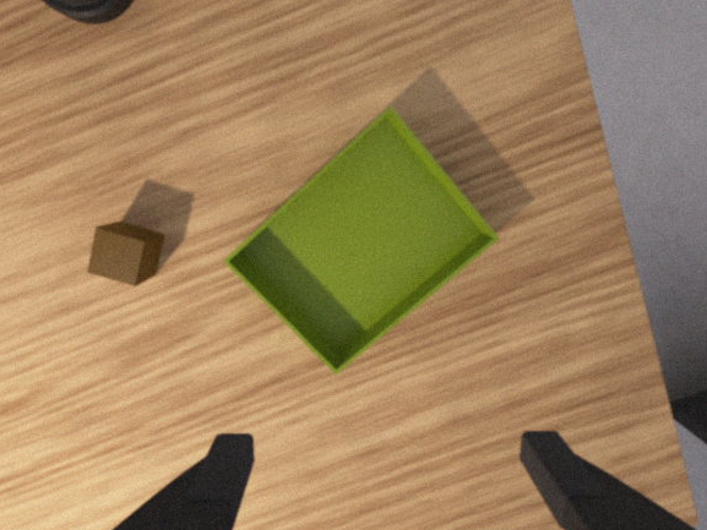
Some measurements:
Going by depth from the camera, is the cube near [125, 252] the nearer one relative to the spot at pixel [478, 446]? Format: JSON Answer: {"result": true}
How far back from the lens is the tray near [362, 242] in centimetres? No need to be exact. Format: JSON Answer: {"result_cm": 41}
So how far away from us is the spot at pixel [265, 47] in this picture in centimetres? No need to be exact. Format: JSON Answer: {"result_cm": 38}
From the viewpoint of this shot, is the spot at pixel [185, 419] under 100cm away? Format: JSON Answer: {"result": true}
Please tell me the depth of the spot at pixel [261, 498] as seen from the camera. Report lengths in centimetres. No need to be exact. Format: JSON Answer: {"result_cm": 48}
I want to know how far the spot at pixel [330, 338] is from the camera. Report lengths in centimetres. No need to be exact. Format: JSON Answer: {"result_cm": 44}
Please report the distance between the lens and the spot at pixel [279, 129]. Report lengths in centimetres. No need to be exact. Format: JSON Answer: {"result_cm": 39}
